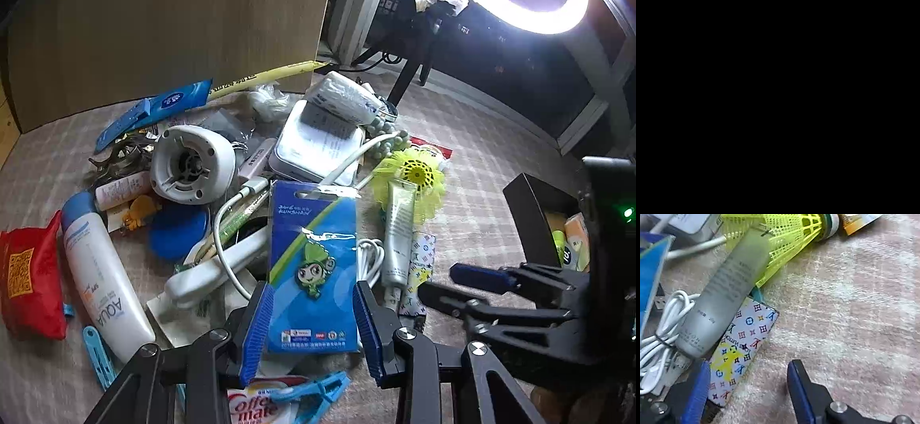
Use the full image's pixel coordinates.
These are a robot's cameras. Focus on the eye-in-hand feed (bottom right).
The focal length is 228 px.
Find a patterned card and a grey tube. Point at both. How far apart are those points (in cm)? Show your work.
Patterned card: at (743, 340), depth ≈ 12.7 cm
Grey tube: at (725, 295), depth ≈ 13.5 cm
Gap in the image plane ≈ 2.8 cm
Depth gap = 13.5 - 12.7 = 0.8 cm
Distance = √(gap in the image plane² + depth gap²) = √(2.8² + 0.8²) = 2.9 cm
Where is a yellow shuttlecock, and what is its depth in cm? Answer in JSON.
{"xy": [773, 222], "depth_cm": 12.5}
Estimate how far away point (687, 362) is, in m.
0.140
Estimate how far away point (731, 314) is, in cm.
13.3
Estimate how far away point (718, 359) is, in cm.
12.9
